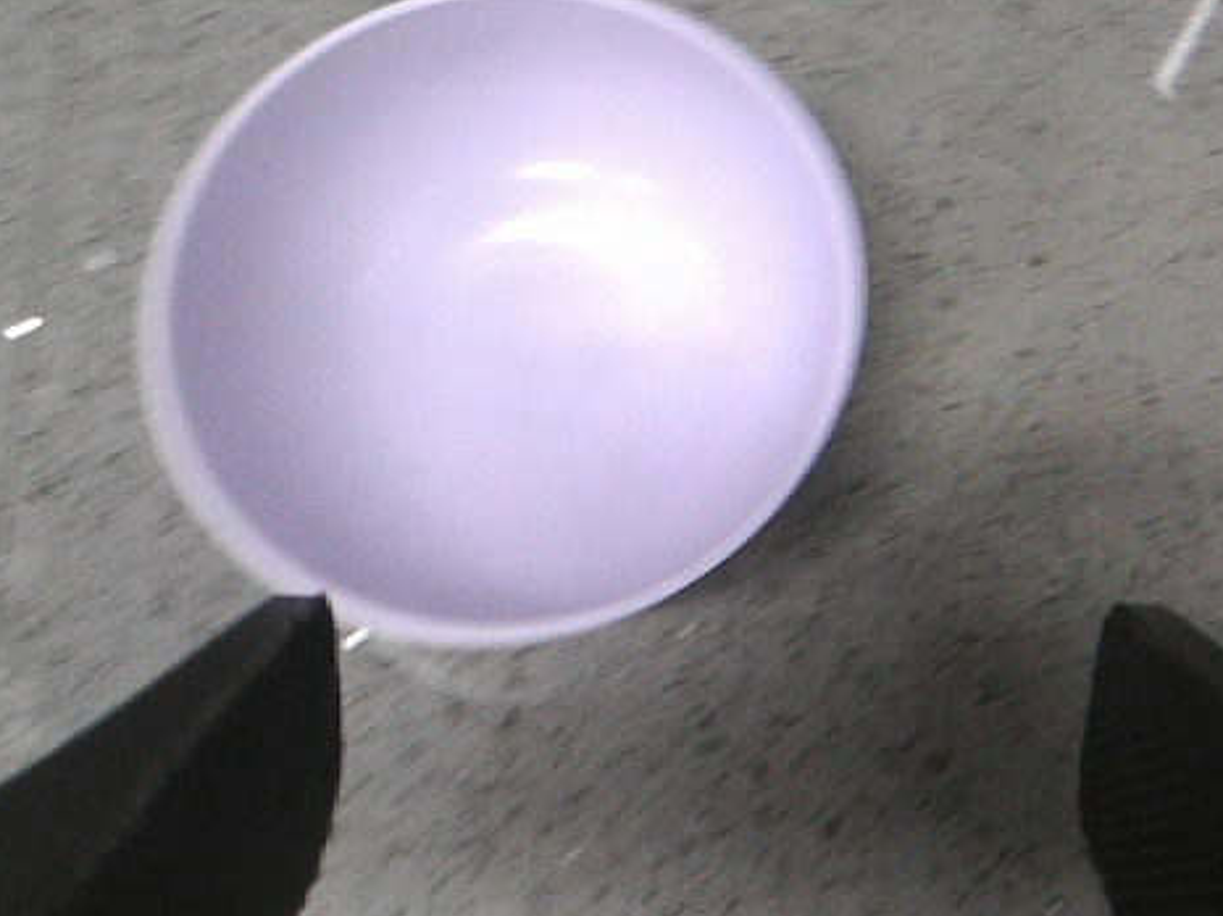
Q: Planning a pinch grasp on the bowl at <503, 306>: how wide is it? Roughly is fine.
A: Something like 138 mm.
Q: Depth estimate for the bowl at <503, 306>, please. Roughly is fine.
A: The depth is 295 mm.
